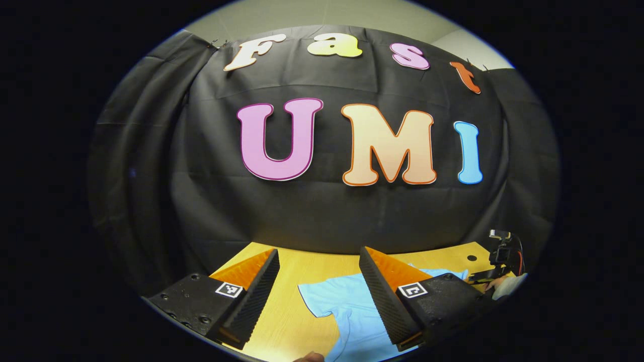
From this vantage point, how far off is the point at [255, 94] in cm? It's 48.0 centimeters away.
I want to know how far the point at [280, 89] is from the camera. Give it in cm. I'd say 47.3 centimeters.
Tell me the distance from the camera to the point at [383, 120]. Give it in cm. 45.3 centimeters, roughly.
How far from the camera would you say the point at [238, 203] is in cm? Estimated at 53.6 centimeters.
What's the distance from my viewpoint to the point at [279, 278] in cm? Somewhere near 39.0 centimeters.
